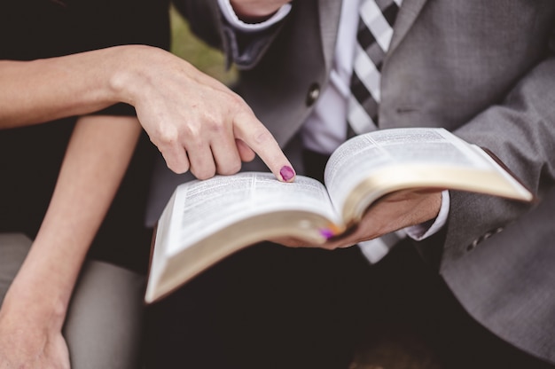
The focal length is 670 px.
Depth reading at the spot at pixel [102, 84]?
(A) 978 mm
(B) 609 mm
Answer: B
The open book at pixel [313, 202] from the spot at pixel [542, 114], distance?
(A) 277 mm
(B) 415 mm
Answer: A
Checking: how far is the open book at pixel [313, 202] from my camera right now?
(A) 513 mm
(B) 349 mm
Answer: A
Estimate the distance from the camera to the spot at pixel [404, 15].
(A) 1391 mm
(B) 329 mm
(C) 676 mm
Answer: C
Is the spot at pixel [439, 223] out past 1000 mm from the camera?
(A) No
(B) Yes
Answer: A
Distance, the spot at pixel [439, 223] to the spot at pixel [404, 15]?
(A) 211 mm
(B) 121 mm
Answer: A
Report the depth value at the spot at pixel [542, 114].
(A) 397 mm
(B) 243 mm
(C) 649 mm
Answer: C
